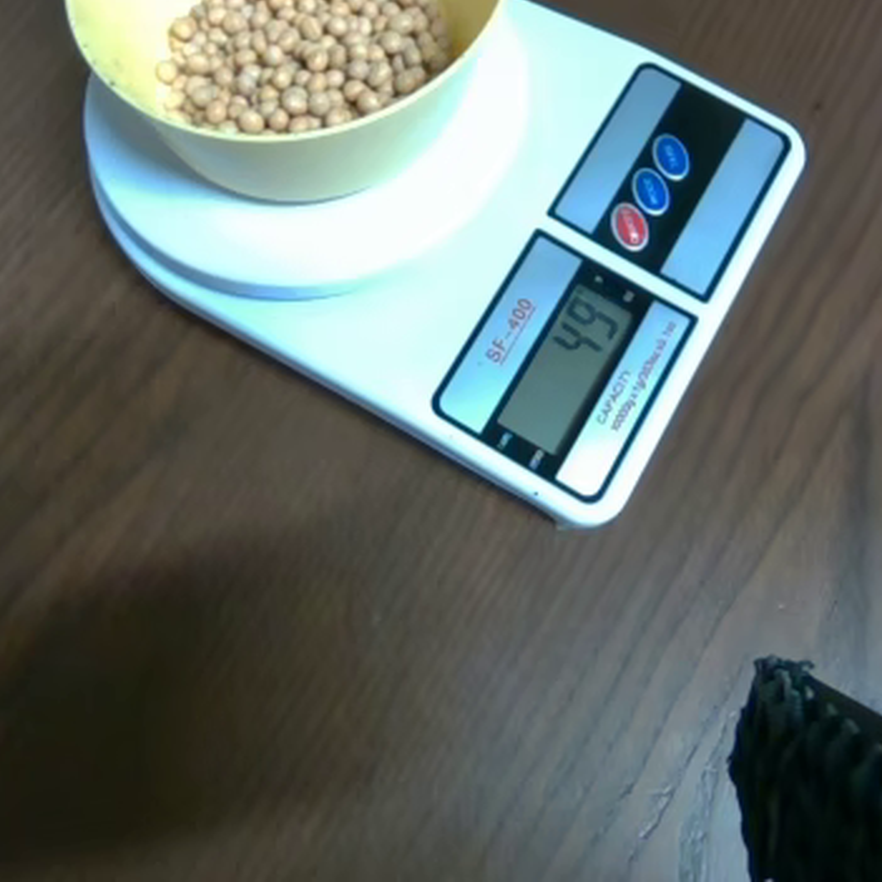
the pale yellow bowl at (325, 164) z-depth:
21 cm
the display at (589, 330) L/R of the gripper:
right
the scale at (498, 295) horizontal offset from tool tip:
4 cm to the right
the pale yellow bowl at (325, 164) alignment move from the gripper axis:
1 cm to the left and 4 cm up
